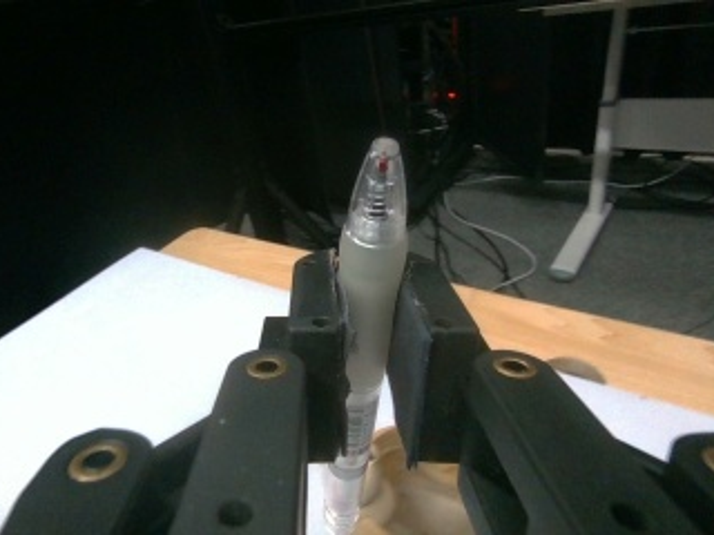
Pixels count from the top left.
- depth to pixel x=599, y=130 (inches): 60.0
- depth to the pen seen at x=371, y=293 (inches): 3.6
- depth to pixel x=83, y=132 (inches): 45.1
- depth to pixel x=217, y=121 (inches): 60.2
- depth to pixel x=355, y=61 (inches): 57.2
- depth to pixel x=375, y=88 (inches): 58.0
